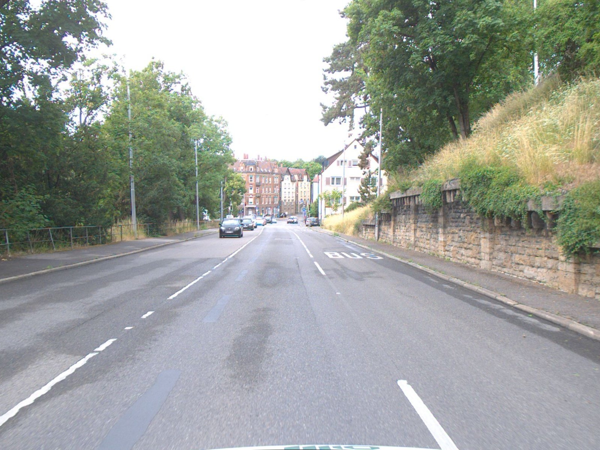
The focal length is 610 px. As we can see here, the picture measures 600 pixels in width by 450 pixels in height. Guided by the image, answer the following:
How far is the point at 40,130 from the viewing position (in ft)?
68.1

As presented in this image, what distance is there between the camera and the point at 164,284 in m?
13.6

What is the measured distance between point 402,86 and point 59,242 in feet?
58.2

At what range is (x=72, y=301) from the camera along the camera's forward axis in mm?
10939

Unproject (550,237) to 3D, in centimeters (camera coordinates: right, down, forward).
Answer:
(565, 28, 1366)

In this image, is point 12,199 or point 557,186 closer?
point 557,186

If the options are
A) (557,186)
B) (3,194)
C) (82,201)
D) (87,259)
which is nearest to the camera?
(557,186)

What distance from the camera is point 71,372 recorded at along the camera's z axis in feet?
19.4

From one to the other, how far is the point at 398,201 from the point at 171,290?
20.5 meters

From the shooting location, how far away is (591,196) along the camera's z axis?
35.9 ft

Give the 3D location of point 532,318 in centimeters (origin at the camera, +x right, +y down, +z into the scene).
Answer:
(379, 145, 988)

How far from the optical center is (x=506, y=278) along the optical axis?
48.5 ft

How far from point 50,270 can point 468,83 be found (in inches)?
823

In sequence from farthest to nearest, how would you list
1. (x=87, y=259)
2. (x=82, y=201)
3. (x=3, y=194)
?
1. (x=82, y=201)
2. (x=3, y=194)
3. (x=87, y=259)

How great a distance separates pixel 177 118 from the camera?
53.3 meters

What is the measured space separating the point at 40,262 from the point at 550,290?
47.5 feet

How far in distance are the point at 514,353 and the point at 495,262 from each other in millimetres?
10353

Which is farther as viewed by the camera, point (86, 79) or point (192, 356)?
point (86, 79)

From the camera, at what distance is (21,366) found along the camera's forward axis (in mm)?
6282

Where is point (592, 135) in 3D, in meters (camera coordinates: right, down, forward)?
(7.23, -2.11, 14.95)

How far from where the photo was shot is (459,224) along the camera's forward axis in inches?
823

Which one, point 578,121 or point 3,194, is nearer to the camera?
point 578,121

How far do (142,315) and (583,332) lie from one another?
651 cm
